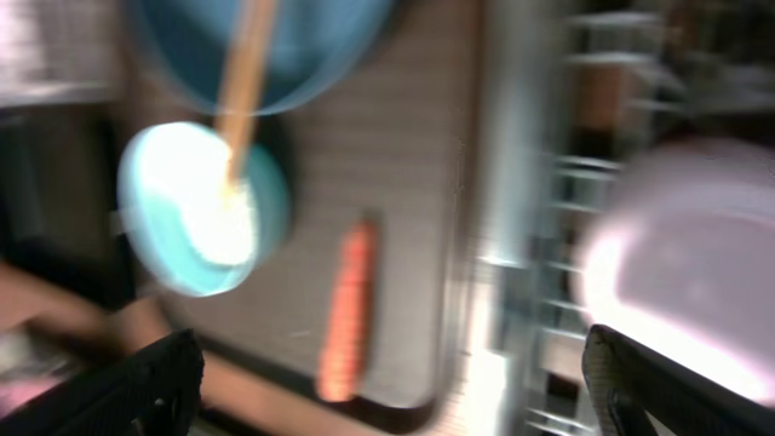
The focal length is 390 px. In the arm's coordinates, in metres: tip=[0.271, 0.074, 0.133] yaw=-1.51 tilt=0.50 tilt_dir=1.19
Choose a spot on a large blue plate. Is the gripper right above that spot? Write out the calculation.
Large blue plate: pixel (327, 29)
Where the gripper would land: (497, 229)
Gap right in the image ≈ -0.106 m
Gap up in the image ≈ 0.113 m
Image right, in the arm's axes = (cos(yaw), sin(yaw)) = (cos(-1.51), sin(-1.51)) = (0.061, -0.998)
Image up, in the arm's axes = (-sin(yaw), cos(yaw)) = (0.998, 0.061)
Move = gap right × image right + gap up × image up = -0.106 × (0.061, -0.998) + 0.113 × (0.998, 0.061) = (0.106, 0.113) m
Target = tip + move = (0.271, 0.074) + (0.106, 0.113) = (0.377, 0.187) m
Distance to move = √(0.106² + 0.113²) = 0.155 m
Lined up (within 0.02 m)? 0.155 ≥ 0.02, so no
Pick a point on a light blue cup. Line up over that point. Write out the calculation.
Light blue cup: pixel (200, 279)
Where the gripper would land: (497, 229)
Gap right in the image ≈ -0.213 m
Gap up in the image ≈ -0.058 m
Image right, in the arm's axes = (cos(yaw), sin(yaw)) = (cos(-1.51), sin(-1.51)) = (0.061, -0.998)
Image up, in the arm's axes = (-sin(yaw), cos(yaw)) = (0.998, 0.061)
Move = gap right × image right + gap up × image up = -0.213 × (0.061, -0.998) + (-0.058) × (0.998, 0.061) = (-0.071, 0.209) m
Target = tip + move = (0.271, 0.074) + (-0.071, 0.209) = (0.200, 0.283) m
Distance to move = √((-0.071)² + 0.209²) = 0.221 m
Lined up already (within 0.02 m)? 0.221 ≥ 0.02, so no
